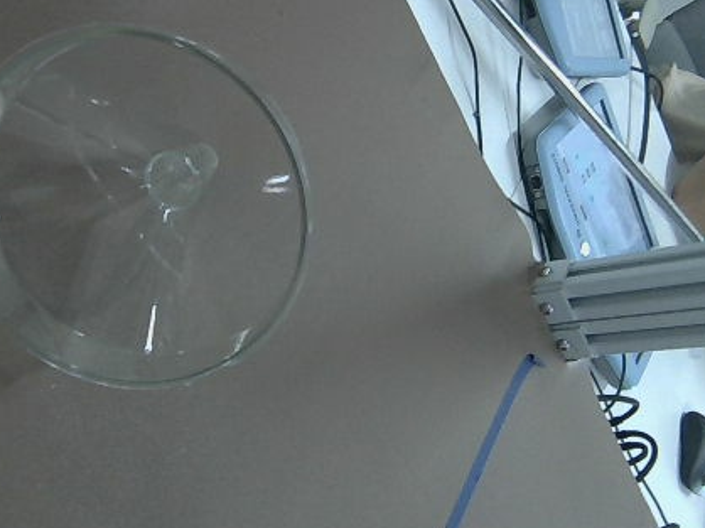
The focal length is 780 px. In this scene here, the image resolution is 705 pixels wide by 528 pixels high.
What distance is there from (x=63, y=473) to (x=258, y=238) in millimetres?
134

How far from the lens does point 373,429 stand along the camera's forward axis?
0.40m

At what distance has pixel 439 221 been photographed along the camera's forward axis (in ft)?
1.56

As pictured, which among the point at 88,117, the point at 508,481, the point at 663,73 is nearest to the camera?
the point at 88,117

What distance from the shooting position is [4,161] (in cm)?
26.5

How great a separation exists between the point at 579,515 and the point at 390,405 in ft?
0.74

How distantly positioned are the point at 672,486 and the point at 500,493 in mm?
614

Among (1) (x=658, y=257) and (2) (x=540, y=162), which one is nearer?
(1) (x=658, y=257)

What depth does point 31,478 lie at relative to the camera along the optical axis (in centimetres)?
25.7

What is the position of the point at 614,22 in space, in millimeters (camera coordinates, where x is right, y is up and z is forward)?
(330, 304, 995)

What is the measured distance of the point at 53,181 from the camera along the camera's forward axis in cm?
27.9

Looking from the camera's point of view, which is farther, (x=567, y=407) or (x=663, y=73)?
(x=663, y=73)

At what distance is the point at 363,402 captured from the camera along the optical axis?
15.62 inches

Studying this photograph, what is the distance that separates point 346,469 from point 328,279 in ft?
0.30

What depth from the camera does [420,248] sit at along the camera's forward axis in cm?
45.5

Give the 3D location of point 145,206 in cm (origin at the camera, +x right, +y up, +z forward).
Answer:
(-8.2, 2.3, 30.9)

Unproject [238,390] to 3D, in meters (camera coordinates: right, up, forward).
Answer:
(-0.049, -0.054, 0.334)

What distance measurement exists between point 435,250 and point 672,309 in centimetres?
15.6

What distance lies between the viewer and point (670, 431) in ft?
3.35

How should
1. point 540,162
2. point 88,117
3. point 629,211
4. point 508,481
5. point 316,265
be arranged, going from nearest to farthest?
point 88,117 < point 316,265 < point 508,481 < point 540,162 < point 629,211

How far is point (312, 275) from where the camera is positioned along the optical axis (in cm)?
38.1

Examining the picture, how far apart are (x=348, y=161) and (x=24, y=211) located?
0.619 ft

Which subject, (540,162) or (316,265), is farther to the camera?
(540,162)
